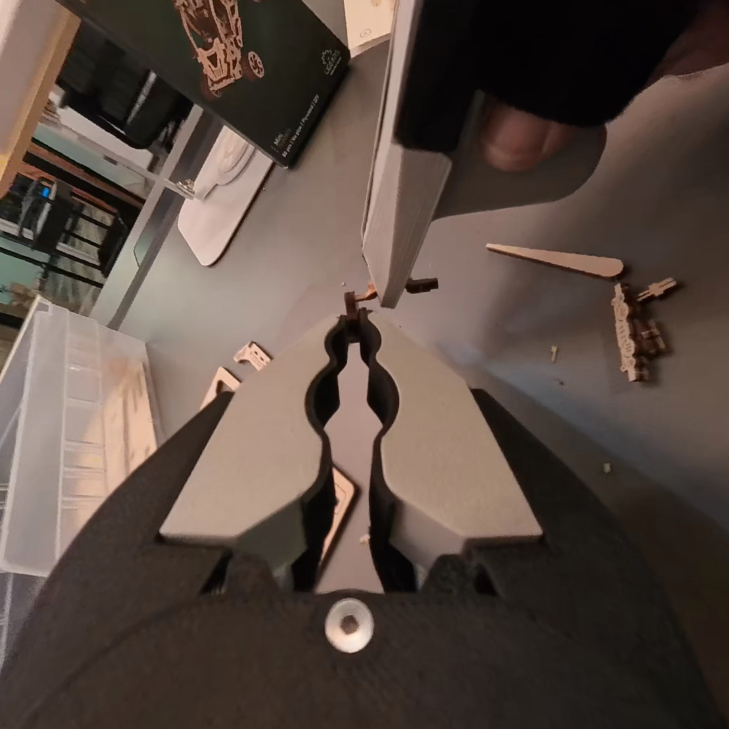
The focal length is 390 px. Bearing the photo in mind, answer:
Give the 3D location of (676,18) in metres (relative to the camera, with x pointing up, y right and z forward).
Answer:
(0.062, 0.056, 0.070)

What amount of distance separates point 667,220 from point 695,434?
0.069 m

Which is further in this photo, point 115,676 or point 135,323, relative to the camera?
point 135,323

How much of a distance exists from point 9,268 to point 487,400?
4887 mm

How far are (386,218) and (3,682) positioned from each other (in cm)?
11.2

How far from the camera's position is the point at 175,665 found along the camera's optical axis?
0.046m

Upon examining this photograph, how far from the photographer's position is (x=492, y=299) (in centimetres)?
16.3

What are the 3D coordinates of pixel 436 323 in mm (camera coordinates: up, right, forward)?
(19, 33, 179)

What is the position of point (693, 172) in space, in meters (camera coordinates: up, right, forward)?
(0.063, 0.107, 0.128)

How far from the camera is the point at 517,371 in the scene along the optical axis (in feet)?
0.488

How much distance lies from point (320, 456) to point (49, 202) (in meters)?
2.072

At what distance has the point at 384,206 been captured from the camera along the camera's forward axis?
10.5cm

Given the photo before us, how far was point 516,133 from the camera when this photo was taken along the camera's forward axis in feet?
0.277

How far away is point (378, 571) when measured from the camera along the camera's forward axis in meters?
0.165

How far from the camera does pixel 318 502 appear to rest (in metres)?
0.071

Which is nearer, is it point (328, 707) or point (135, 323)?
point (328, 707)

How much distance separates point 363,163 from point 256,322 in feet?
0.428

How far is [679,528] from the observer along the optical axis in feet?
0.359

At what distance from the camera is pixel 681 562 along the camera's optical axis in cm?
10.7

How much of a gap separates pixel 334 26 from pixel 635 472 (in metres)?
0.399
